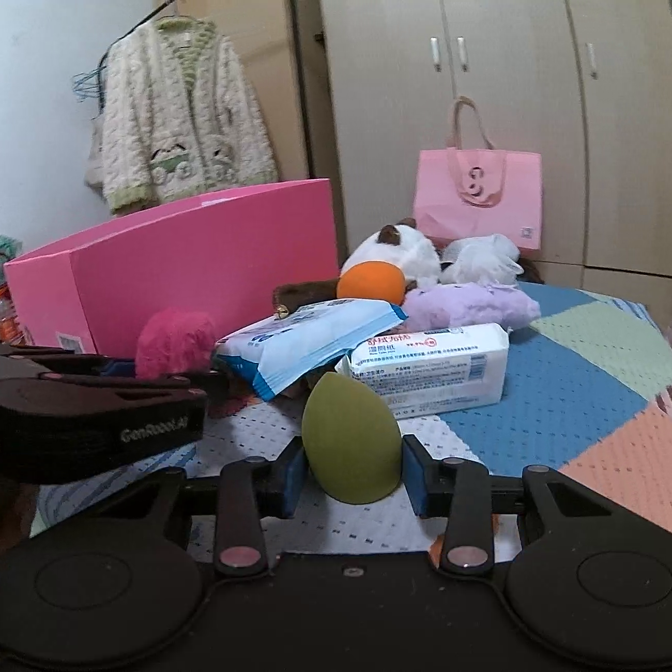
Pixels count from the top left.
Which side edge, right or left, would the pink tote bag at 469,192 leave the frame through if it took the shortest horizontal path out?

right

Which direction, left or right, would you tug the white tissue pack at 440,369 to get it nearer the middle of the image?

left

Would a depth camera at this viewpoint give the green egg-shaped sponge a lesser depth reading than the purple plush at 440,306?

yes

If this image loads line by line from the top down, which of the green egg-shaped sponge or the purple plush appears on screen first?

the purple plush

Should a centred tool travel towards or away from the left side of the frame to grab the purple plush?

away from

